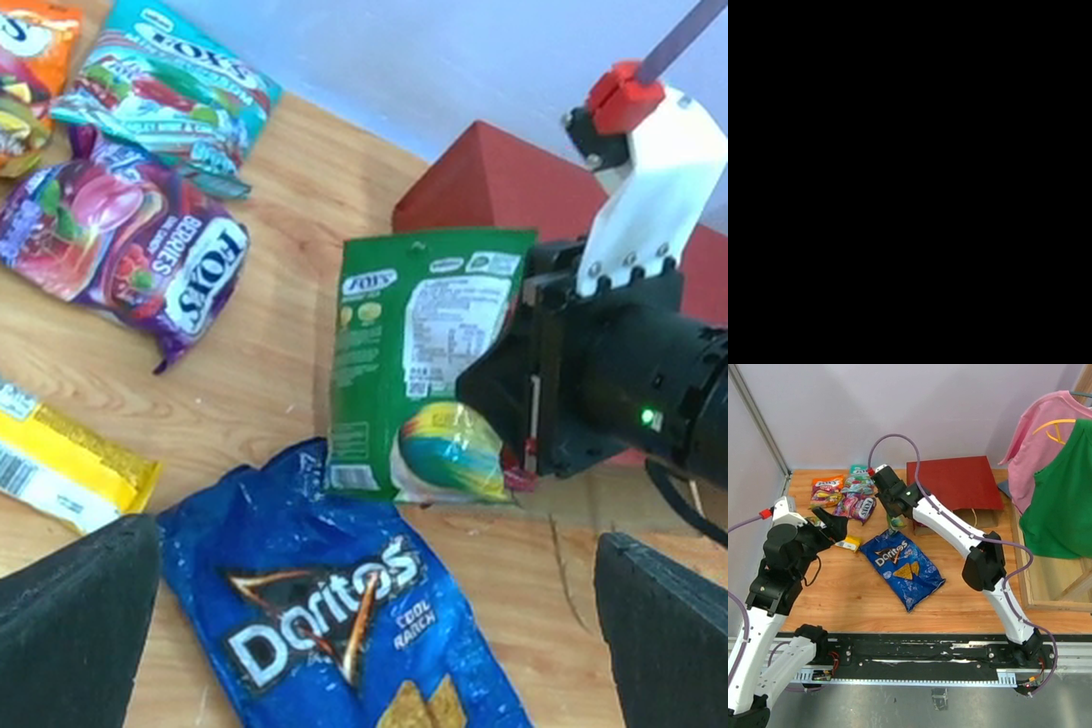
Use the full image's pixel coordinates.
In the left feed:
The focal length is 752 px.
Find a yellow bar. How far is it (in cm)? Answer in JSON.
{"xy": [22, 460], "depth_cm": 38.8}
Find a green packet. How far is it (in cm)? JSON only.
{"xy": [424, 355], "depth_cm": 42.0}
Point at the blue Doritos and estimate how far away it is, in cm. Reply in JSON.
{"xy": [357, 680], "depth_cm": 43.4}
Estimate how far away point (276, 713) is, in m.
0.404
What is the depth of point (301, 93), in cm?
63.4
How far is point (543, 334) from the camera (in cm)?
29.4
